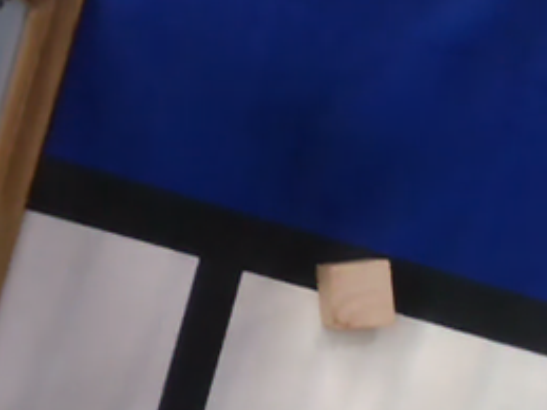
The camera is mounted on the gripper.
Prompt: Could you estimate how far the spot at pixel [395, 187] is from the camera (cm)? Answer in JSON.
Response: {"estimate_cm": 46.0}

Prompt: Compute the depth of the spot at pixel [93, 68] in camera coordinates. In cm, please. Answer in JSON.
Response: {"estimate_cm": 43.9}

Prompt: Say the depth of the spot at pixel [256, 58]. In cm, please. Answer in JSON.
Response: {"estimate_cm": 45.2}

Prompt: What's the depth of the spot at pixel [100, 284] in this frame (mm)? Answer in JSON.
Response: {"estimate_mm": 435}

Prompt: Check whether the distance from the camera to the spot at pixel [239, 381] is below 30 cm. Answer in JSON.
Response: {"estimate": false}

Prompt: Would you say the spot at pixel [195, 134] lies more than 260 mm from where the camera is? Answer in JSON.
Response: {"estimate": true}

